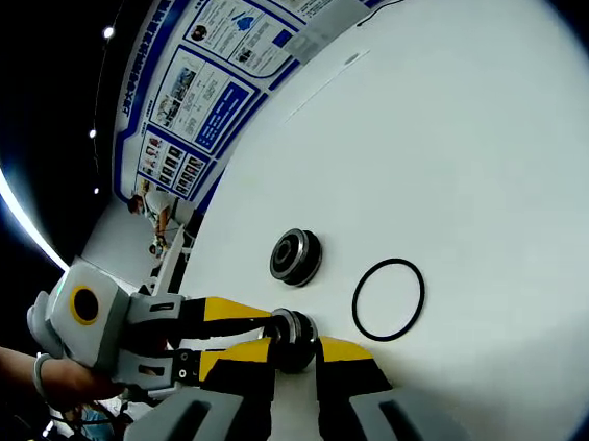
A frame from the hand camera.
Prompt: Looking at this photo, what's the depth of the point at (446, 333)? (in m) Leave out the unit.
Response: 0.068

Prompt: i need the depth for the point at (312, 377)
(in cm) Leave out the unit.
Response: 10.9

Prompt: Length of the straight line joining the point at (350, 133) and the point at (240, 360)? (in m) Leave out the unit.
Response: 0.219

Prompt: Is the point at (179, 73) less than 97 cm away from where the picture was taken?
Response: No.

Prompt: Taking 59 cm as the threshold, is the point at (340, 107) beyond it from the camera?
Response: No.

